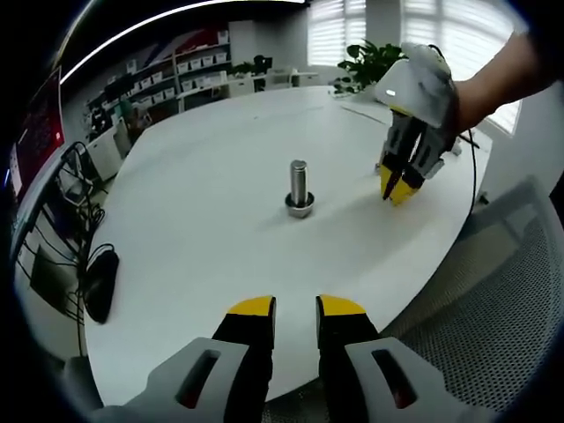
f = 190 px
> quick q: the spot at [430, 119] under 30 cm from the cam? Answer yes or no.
Yes
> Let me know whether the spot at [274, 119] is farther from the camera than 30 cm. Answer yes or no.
Yes
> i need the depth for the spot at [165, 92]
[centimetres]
312.3 cm
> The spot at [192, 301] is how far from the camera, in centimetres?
15.7 cm
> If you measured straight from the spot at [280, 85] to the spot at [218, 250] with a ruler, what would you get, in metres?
3.117 m
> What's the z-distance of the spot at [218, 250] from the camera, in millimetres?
202 mm
